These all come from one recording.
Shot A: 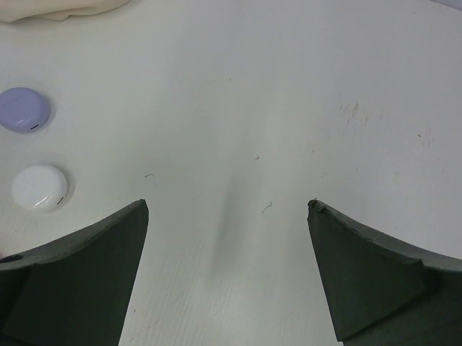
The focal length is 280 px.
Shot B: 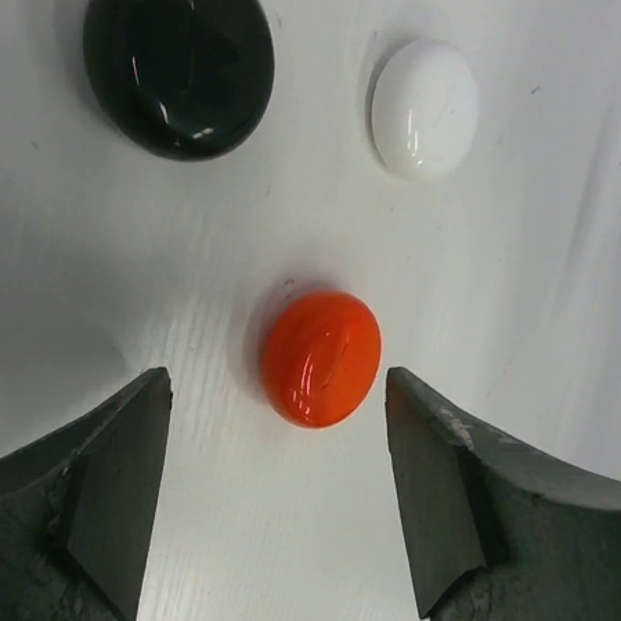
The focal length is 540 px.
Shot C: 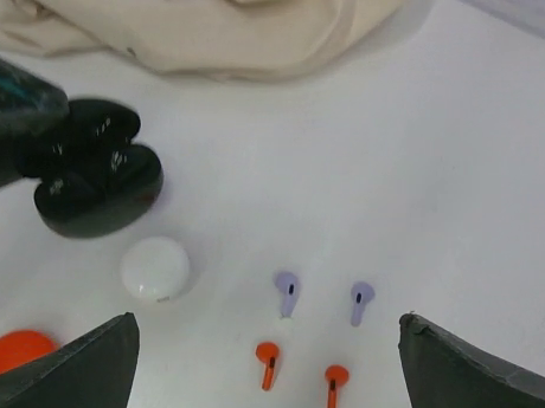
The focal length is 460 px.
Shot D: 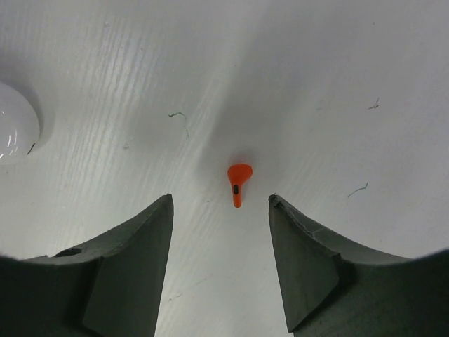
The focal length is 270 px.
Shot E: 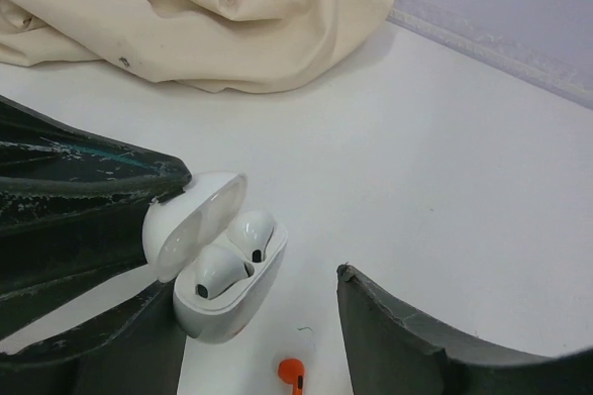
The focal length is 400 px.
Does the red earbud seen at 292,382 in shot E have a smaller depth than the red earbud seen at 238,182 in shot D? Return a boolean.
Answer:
false
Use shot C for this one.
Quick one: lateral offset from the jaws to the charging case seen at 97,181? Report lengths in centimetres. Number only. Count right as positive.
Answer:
-6.1
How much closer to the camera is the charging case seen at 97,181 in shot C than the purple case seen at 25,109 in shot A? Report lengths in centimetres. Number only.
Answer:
12.4
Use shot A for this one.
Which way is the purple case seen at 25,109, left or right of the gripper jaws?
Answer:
left
